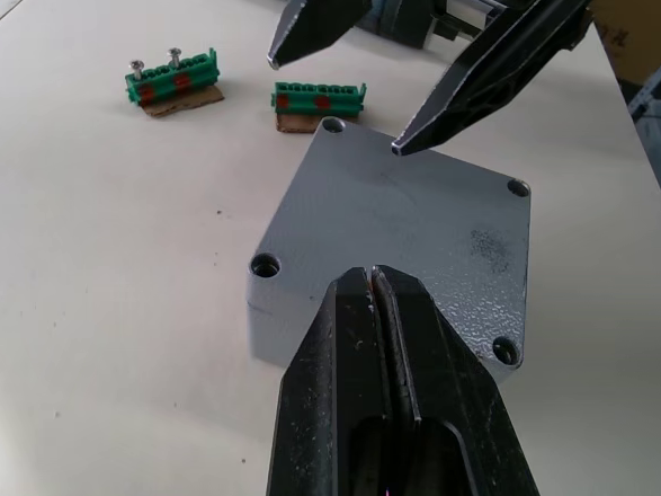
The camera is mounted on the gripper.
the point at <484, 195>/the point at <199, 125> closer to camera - the point at <484, 195>
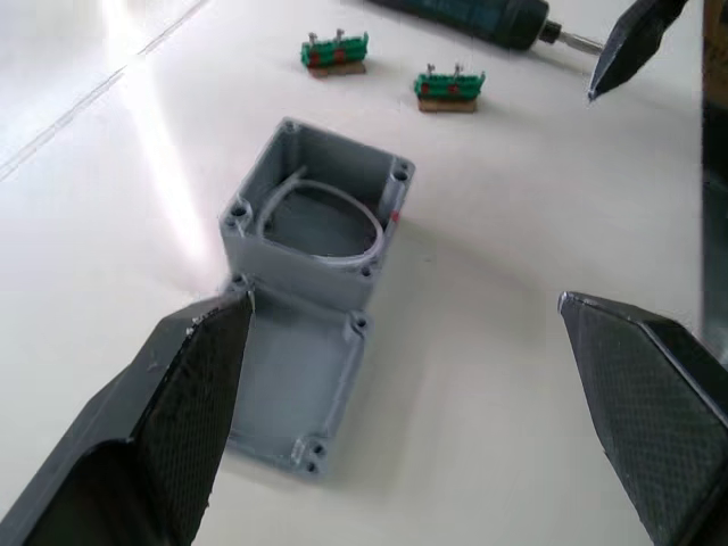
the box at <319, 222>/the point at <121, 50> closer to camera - the box at <319, 222>
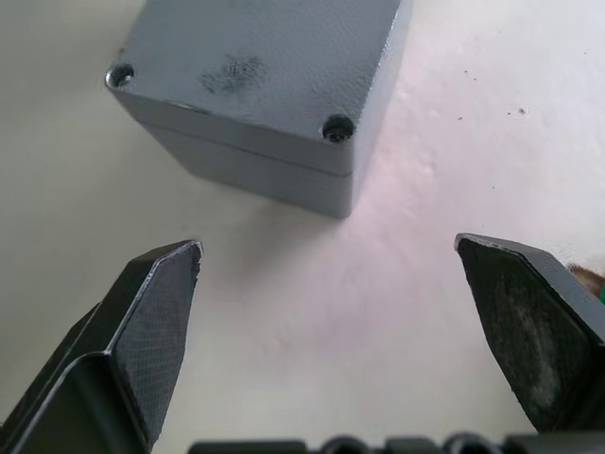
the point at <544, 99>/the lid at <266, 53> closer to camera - the lid at <266, 53>
